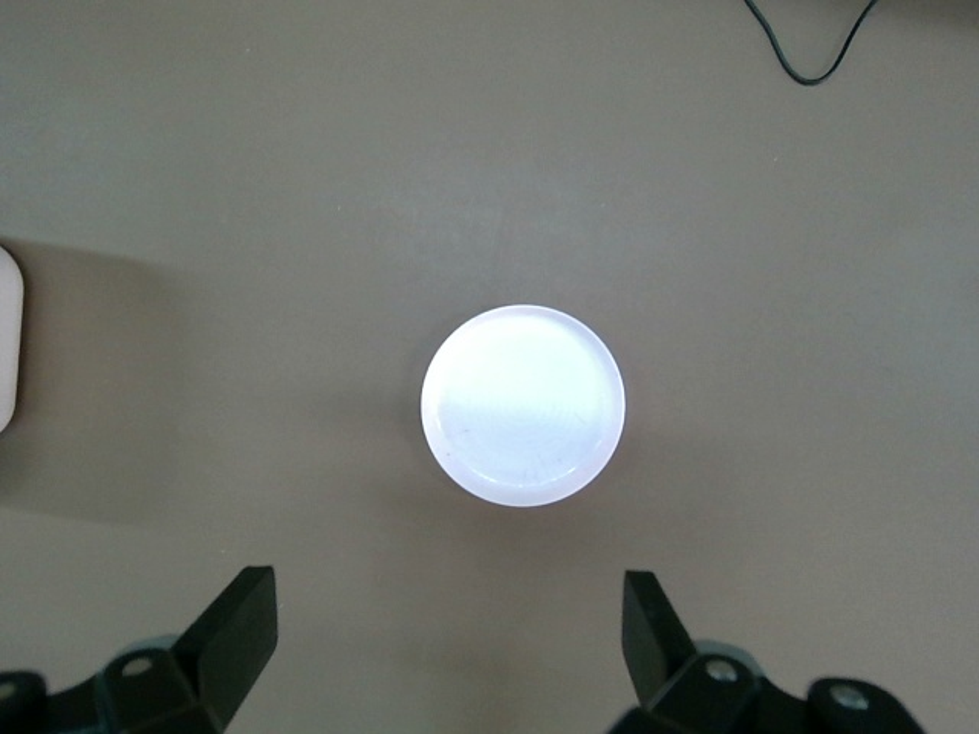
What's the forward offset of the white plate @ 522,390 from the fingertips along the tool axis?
Approximately 0.390 m.
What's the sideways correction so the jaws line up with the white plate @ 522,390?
0.042 m right.
